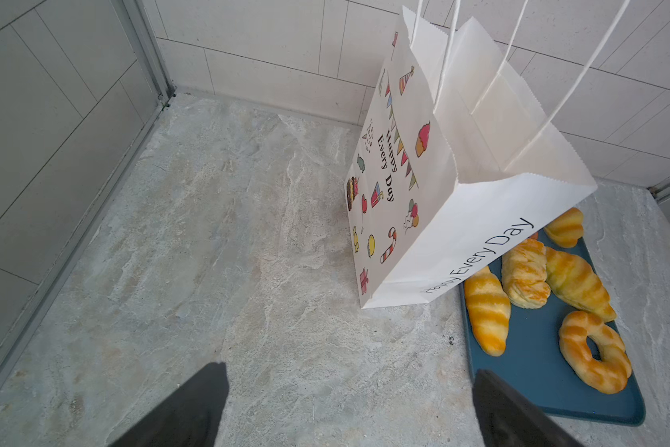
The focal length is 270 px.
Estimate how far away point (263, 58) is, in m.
0.507
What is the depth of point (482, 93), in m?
0.266
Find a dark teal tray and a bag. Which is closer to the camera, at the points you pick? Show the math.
Dark teal tray: pixel (533, 368), depth: about 39.6 cm
Bag: pixel (482, 190), depth: about 17.7 cm
Depths: 17.7 < 39.6
Closer to the camera: bag
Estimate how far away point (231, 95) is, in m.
0.573
